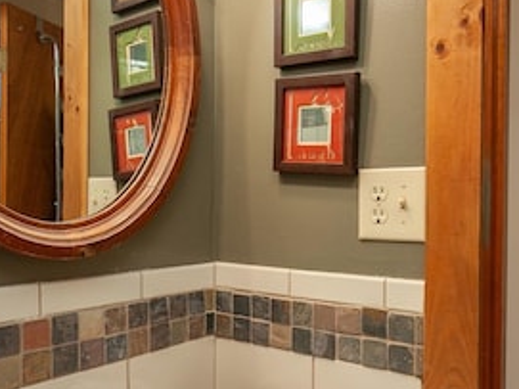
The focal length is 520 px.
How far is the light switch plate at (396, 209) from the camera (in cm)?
81.4
